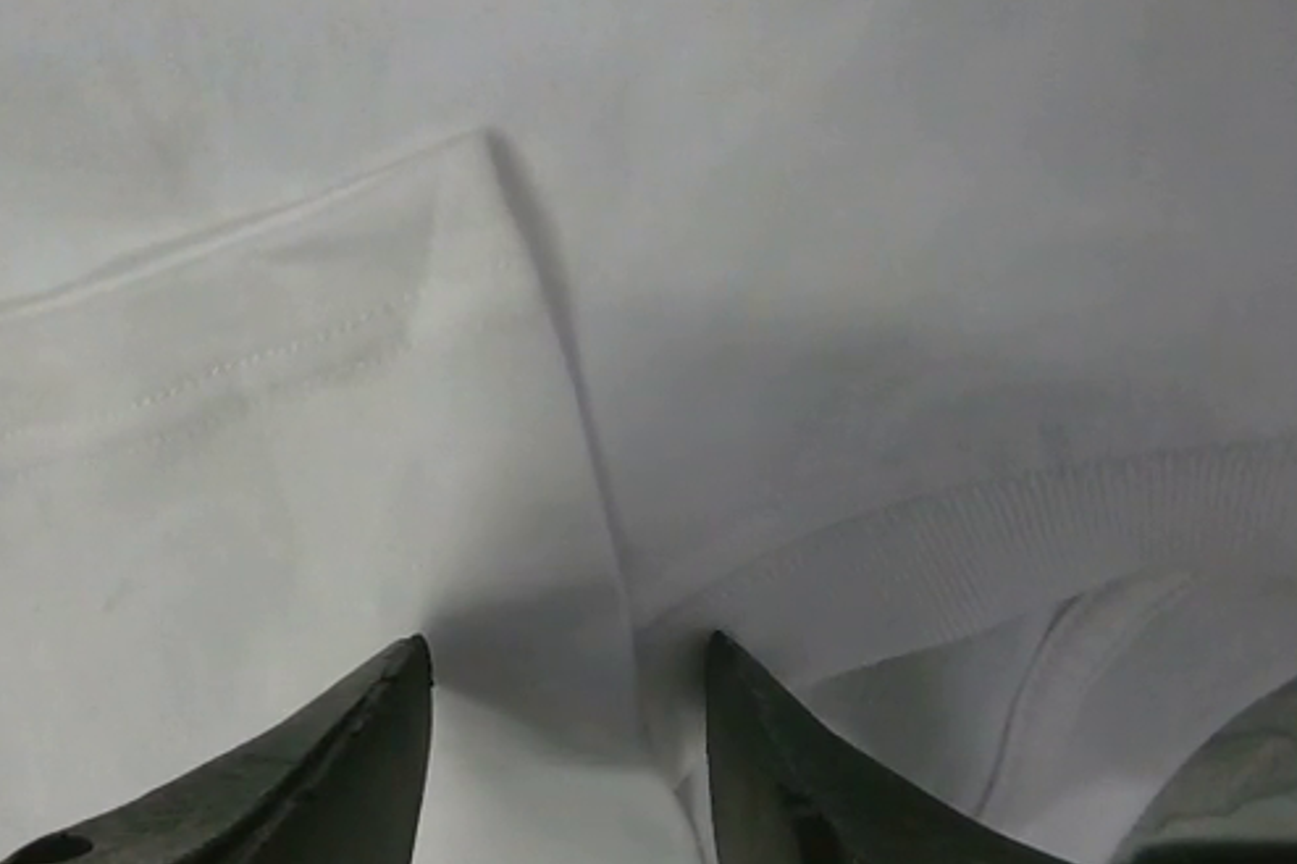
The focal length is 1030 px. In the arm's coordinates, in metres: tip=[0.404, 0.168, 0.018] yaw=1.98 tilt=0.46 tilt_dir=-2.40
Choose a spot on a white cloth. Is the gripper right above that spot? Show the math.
White cloth: pixel (975, 248)
Where the gripper would land: (569, 653)
Error right in the image ≈ 0.049 m
Error up in the image ≈ 0.060 m
Image right, in the arm's axes = (cos(yaw), sin(yaw)) = (cos(1.98), sin(1.98)) = (-0.398, 0.917)
Image up, in the arm's axes = (-sin(yaw), cos(yaw)) = (-0.917, -0.398)
Move = error right · image right + error up · image up = 0.049 · (-0.398, 0.917) + 0.060 · (-0.917, -0.398) = (-0.075, 0.021) m
New position = tip + move = (0.404, 0.168) + (-0.075, 0.021) = (0.329, 0.189) m
Length of the move = √((-0.075)² + 0.021²) = 0.078 m
Lined up (within 0.02 m)? 0.078 ≥ 0.02, so no
